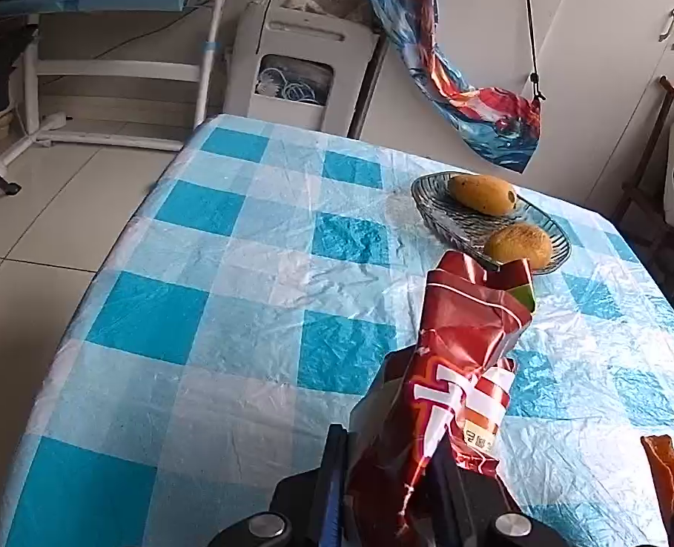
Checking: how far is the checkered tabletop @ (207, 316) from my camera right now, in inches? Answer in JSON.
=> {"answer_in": 9}
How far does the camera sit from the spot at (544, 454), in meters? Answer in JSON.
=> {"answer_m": 0.21}
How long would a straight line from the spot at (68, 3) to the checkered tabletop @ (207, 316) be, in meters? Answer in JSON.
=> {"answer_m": 0.97}
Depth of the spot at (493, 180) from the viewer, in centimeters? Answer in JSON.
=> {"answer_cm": 40}
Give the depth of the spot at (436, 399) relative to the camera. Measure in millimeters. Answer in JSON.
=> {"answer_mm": 99}
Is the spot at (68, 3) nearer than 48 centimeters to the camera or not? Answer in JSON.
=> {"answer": false}
